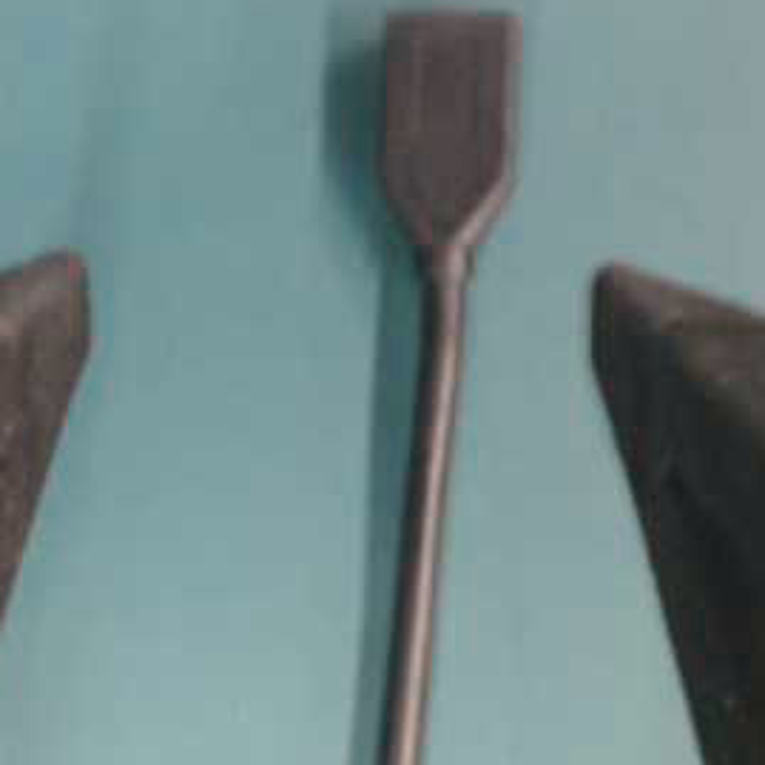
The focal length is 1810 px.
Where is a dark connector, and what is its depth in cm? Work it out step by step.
Position in the image: (447, 120)
Opposite edges: (428, 722), (453, 12)
Size in the image = √((453 - 428)² + (722 - 12)²) = 710 px
Actual size ≈ 9.3 cm
Depth = focal length × actual size / size in the image = 1810 × 9.3 / 710 = 23.7 cm
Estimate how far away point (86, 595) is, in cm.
23.6
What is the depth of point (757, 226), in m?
0.247
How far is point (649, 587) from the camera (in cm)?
24.0
